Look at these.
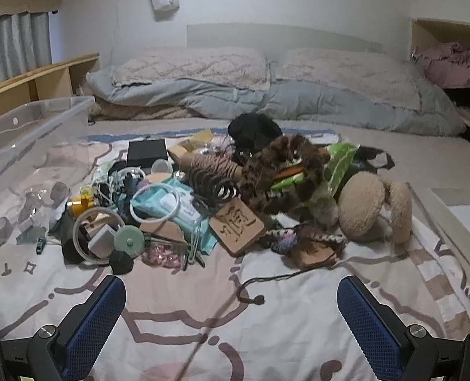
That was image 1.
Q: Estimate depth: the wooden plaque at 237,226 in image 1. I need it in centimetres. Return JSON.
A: {"value_cm": 36.8}
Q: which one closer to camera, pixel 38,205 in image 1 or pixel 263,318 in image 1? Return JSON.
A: {"value": "pixel 263,318 in image 1"}
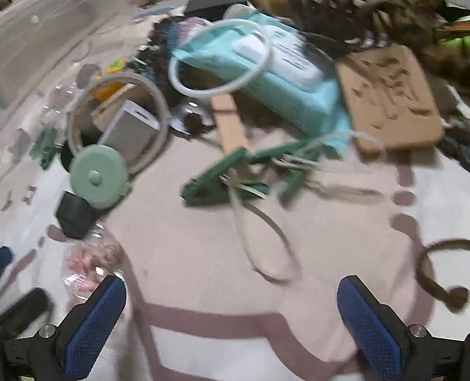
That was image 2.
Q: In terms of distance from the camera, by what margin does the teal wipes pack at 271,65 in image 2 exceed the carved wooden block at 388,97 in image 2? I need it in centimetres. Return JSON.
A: {"value_cm": 2.2}
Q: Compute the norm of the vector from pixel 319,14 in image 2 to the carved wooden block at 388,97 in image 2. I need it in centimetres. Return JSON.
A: {"value_cm": 7.7}
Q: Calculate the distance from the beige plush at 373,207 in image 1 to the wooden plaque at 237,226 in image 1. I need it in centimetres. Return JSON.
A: {"value_cm": 20.4}
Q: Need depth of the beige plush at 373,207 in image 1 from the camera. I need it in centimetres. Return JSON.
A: {"value_cm": 32.2}
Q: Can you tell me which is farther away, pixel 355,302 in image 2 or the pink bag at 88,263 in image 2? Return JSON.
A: {"value": "pink bag at 88,263 in image 2"}
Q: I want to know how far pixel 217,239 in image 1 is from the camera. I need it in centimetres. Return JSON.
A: {"value_cm": 37.7}
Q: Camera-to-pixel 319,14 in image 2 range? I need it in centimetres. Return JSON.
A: {"value_cm": 13.9}
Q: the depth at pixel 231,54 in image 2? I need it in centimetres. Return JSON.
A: {"value_cm": 16.3}
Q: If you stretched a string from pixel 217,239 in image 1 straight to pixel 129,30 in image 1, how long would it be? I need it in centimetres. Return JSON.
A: {"value_cm": 138.9}
